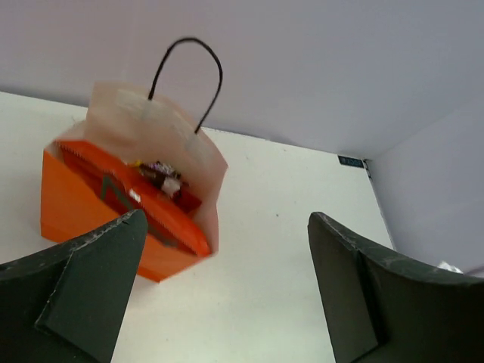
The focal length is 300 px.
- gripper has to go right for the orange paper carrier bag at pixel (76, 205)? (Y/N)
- N
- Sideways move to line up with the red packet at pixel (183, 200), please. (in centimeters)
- Should be 7 cm left.
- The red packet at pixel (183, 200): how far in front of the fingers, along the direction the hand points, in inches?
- Around 6 in to go.
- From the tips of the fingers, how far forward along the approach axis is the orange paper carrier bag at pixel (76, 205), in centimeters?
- 11 cm from the fingertips.
